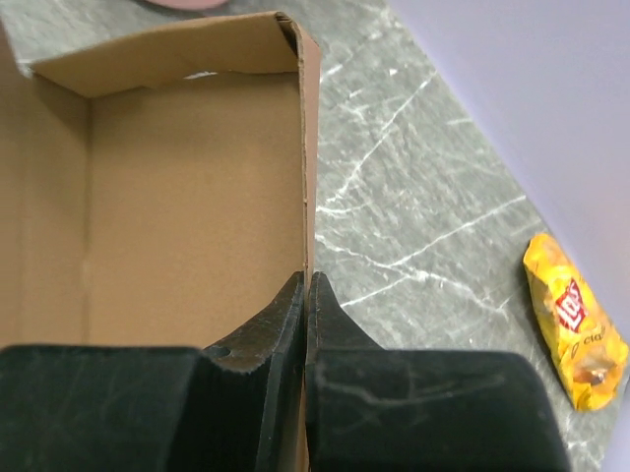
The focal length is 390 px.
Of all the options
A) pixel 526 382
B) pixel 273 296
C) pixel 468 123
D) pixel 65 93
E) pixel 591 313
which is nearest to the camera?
pixel 526 382

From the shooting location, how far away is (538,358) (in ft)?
1.710

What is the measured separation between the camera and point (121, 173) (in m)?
0.196

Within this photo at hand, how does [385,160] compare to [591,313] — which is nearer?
[385,160]

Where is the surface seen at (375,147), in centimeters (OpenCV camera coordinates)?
(6.7, -10.9, 49.2)

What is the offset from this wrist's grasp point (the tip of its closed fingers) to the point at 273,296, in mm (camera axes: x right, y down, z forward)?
(-16, 8, 17)

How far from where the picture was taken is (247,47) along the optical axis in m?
0.147

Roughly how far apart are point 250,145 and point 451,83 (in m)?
0.530

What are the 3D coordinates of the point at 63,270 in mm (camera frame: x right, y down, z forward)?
(-129, 18, 191)

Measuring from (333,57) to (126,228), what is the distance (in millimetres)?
402

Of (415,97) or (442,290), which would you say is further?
(415,97)

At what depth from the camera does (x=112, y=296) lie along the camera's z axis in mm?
196

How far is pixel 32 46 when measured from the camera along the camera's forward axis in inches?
13.30

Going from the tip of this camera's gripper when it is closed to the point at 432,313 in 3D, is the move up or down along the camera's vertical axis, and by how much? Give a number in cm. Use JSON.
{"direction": "down", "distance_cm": 7.5}

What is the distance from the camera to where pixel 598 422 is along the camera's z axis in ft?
1.773

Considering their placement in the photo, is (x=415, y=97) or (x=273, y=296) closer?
(x=273, y=296)

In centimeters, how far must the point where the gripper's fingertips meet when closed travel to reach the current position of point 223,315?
5.0

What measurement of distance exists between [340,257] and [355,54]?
0.953ft

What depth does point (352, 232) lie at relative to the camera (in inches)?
17.27

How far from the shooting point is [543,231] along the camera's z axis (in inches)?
23.98

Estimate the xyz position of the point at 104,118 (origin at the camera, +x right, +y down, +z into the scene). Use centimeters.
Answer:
(-11.2, -6.0, 19.8)

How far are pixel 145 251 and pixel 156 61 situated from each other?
0.288ft

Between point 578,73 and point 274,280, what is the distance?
1.723 feet

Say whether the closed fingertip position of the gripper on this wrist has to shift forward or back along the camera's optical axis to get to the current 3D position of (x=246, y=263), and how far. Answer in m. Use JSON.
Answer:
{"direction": "forward", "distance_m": 0.021}

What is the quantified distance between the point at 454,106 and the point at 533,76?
0.365 feet

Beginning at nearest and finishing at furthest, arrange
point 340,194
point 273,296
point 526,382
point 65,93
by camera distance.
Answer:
point 526,382, point 273,296, point 65,93, point 340,194

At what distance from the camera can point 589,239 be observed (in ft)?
1.937
